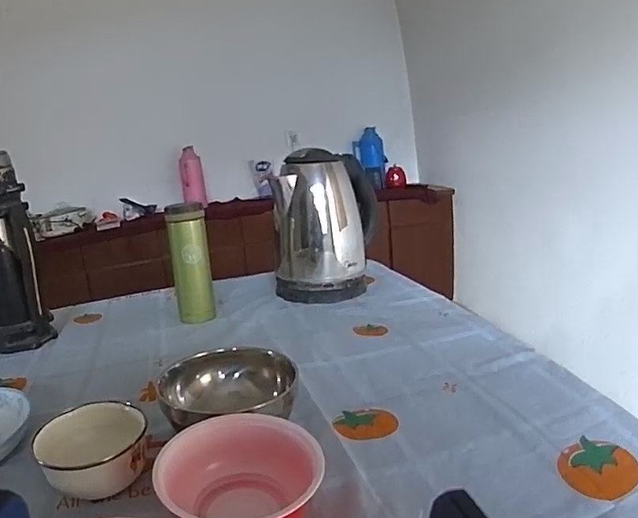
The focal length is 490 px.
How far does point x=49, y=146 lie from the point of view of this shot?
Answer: Looks like 245.7 cm.
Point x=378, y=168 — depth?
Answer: The camera is 288.9 cm from point x=378, y=168.
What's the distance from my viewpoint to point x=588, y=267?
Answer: 176.8 cm, roughly.
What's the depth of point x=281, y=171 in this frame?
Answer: 80.3 cm from the camera.
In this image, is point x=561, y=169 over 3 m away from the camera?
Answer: no
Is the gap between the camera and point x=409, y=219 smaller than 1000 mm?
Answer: no
